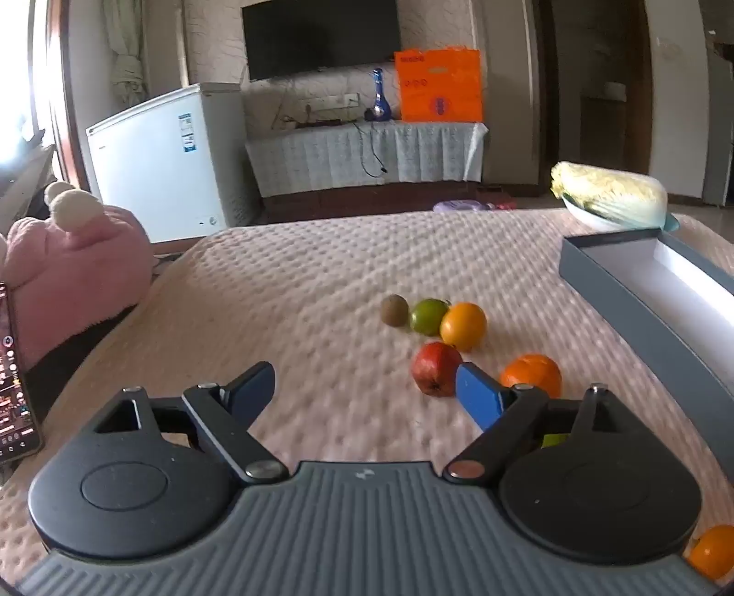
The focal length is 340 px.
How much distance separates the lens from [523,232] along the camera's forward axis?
41.5 centimetres

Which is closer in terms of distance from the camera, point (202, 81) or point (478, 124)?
point (478, 124)

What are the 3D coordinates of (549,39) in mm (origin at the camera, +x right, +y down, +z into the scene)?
(1769, -2403, 2289)

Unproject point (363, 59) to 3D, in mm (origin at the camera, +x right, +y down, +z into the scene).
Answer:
(-16, -1310, 1650)

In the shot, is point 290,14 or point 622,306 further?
point 290,14

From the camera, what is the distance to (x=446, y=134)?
60.05 inches

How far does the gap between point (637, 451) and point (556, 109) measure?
12.008ft

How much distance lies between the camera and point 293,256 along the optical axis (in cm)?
41.1

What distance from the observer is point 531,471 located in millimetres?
55

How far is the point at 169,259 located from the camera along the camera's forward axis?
465mm

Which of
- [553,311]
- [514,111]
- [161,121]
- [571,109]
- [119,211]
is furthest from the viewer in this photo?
[571,109]

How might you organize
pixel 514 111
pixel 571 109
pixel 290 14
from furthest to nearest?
pixel 571 109, pixel 514 111, pixel 290 14

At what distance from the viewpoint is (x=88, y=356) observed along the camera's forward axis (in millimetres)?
246

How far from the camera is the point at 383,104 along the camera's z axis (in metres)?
1.718

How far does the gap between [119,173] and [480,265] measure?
6.366ft

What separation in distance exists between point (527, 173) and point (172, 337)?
222.3cm

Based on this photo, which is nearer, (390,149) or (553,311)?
(553,311)

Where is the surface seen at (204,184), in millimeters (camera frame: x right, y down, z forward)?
(-804, -510, 1514)

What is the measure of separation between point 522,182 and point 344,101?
1240 millimetres

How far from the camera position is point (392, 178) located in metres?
1.675

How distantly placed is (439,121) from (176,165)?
4.364ft

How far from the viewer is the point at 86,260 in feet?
0.837

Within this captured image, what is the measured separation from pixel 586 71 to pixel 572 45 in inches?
12.09
